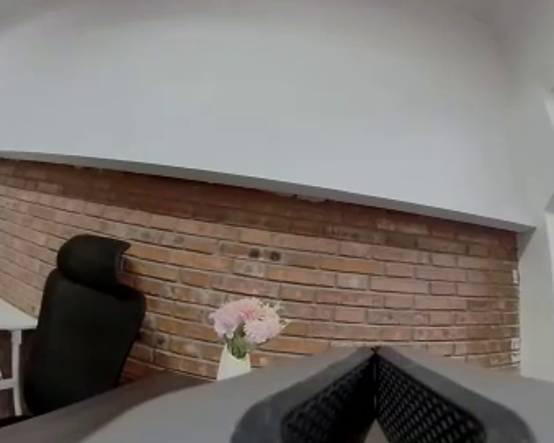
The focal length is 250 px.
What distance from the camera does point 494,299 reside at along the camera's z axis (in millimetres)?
728

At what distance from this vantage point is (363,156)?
0.843m

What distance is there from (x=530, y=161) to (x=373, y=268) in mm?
924

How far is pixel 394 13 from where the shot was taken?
3.668 ft

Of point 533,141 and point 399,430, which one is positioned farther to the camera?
point 533,141

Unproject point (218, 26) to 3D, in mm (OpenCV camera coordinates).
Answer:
(-382, -990, 1156)

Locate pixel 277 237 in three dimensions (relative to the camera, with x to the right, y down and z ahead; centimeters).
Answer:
(-0.1, 6.0, 94.0)

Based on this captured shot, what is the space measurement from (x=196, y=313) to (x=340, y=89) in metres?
1.033

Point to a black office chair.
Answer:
(82,324)

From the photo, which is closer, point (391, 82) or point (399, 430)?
point (399, 430)

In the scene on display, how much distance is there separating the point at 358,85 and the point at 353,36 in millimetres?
379

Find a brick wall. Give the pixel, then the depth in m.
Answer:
[340,262], 0.881 m

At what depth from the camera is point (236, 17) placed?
1.173 metres

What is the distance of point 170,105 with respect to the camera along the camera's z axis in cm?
101.4

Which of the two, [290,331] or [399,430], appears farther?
[290,331]

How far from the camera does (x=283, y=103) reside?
94.9 cm

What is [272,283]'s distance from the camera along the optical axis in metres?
0.893

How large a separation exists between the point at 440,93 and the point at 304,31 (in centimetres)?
75.5

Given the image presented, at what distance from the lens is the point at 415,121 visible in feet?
2.831
